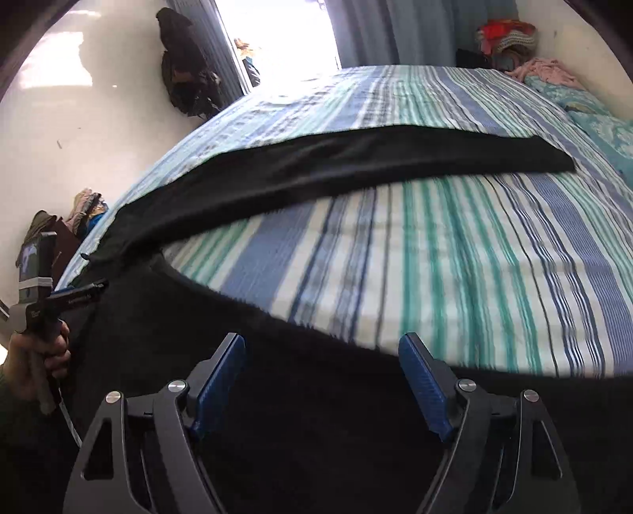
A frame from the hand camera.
what depth is point (474,104) at
Answer:
417 mm
If you measured straight from point (298,407) to point (475,132) with a ruler, what would you get?
Answer:
456 mm
Could you tell me how far apart point (485,307) and point (474,104) really are?
Answer:
613 mm
What's the spatial distance between point (161,225) and point (290,403)?
Answer:
272 mm
From where this photo was taken, how far away is point (161,225)?
Answer:
263 mm
Estimate the camera's range to point (290,403).
Answer:
122 mm
